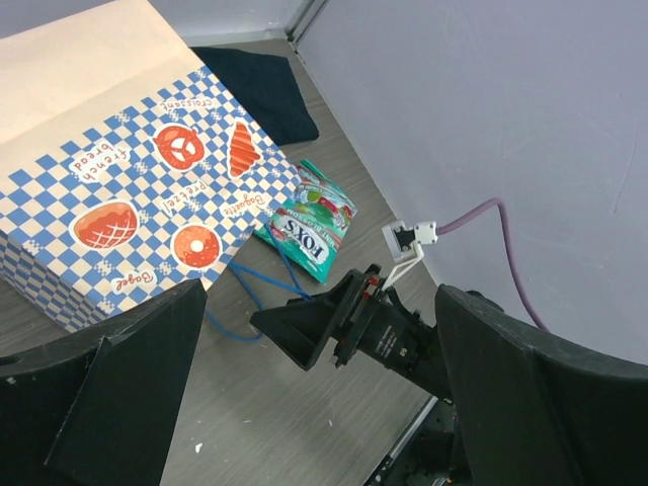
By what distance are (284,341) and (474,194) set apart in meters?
0.501

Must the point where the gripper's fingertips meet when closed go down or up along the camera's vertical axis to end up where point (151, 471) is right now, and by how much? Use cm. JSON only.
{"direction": "down", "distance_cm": 4.4}

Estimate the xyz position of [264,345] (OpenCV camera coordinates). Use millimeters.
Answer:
(-82, 138, 540)

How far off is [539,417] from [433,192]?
731 millimetres

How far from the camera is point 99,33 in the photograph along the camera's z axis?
390mm

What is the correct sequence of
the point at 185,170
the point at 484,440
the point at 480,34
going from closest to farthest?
the point at 484,440, the point at 185,170, the point at 480,34

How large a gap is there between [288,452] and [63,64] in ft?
1.632

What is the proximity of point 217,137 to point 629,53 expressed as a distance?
53.3 cm

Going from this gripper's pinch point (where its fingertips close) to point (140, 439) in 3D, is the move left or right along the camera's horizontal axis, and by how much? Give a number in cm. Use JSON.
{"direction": "left", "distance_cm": 4.4}

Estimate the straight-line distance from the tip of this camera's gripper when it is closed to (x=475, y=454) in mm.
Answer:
73

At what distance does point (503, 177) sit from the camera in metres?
0.677

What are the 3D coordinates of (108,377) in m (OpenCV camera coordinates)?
(-0.046, 0.028, 0.083)

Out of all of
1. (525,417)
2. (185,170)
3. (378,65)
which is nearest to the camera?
(525,417)

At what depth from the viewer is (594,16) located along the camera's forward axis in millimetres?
513

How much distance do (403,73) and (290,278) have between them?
16.81 inches

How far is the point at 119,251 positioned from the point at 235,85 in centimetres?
38.6

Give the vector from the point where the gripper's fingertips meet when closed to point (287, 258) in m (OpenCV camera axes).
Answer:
(-0.055, 0.004, 0.458)

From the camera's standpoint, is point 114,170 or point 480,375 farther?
point 114,170

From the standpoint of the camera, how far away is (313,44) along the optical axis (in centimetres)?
81.2

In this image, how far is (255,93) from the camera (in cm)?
64.1

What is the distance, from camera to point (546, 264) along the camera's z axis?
2.267ft

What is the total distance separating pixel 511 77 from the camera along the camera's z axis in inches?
23.81

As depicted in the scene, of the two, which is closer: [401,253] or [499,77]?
[401,253]

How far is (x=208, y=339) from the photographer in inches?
19.72

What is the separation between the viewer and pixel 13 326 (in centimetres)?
39.6

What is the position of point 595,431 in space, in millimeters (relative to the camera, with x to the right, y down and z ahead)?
(43, 30, 62)
